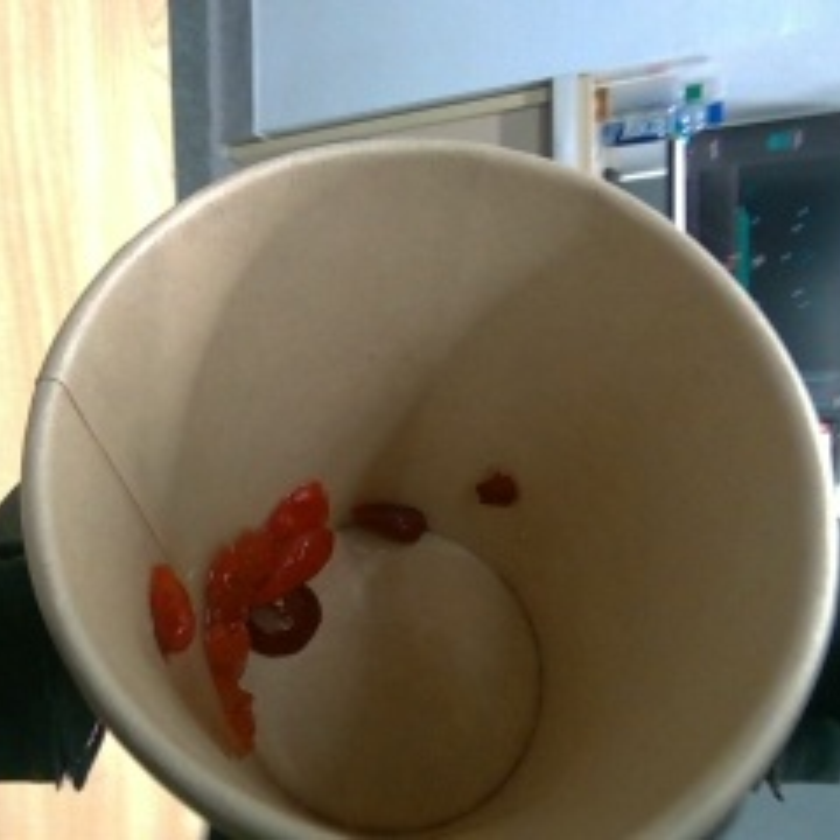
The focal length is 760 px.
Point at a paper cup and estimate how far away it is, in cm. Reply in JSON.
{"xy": [407, 316], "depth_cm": 10.7}
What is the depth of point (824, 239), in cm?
152.0
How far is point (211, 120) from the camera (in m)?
1.563
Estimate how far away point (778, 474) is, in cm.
7.2
